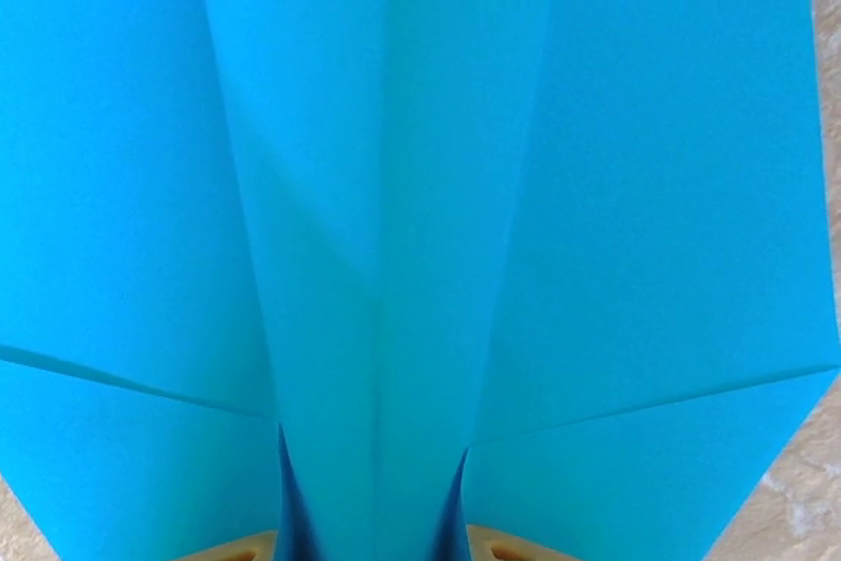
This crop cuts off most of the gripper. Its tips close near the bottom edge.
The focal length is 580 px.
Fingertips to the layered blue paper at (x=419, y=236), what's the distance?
52 mm
